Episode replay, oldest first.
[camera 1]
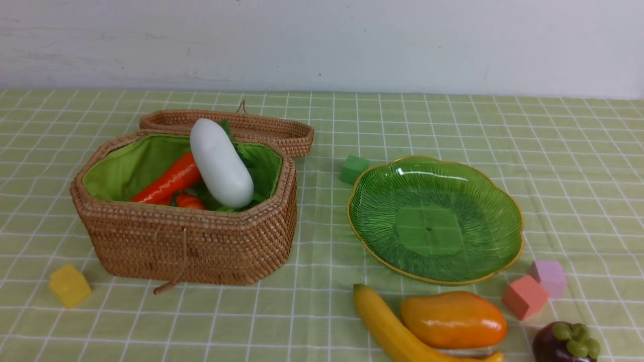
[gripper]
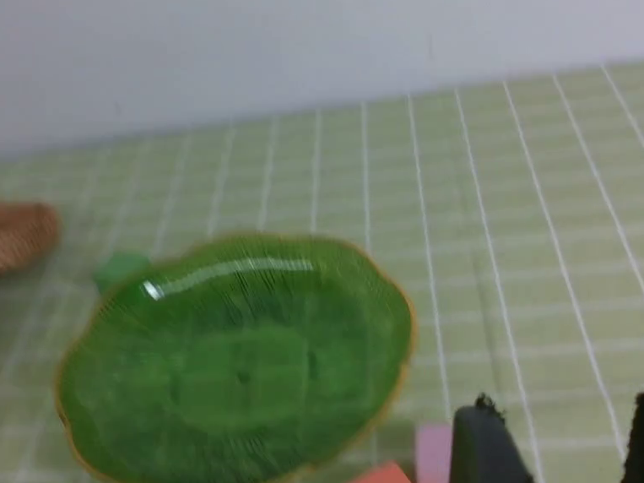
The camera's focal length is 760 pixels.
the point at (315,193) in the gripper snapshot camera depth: 29 inches
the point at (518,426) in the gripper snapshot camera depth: 19 inches
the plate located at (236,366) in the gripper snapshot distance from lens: 22 inches
